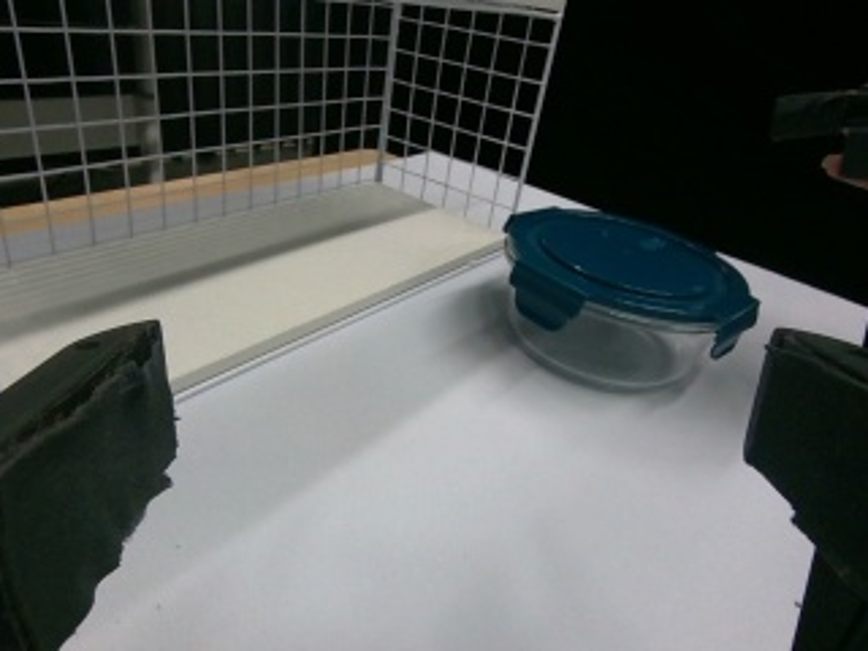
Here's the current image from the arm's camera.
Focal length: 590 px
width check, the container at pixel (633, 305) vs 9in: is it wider No
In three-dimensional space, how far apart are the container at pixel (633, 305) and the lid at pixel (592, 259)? 1.9in
